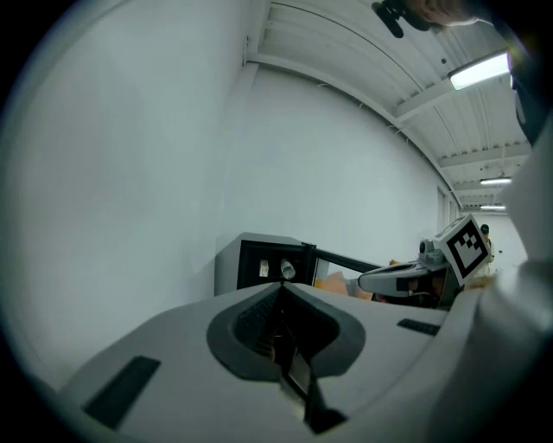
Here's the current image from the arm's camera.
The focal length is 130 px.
sensor-to-fridge at column 268, row 261 distance (centimetres)	67.2
range to the spot at pixel column 268, row 278 (centimetres)	65.9
farther object (the spot at pixel column 307, row 167 | the spot at pixel column 178, row 289)	spot at pixel column 307, row 167
far object the spot at pixel column 372, row 229 vs the spot at pixel column 232, row 253	spot at pixel column 372, row 229
the spot at pixel column 378, row 139 distance to camera (centimetres)	129.1
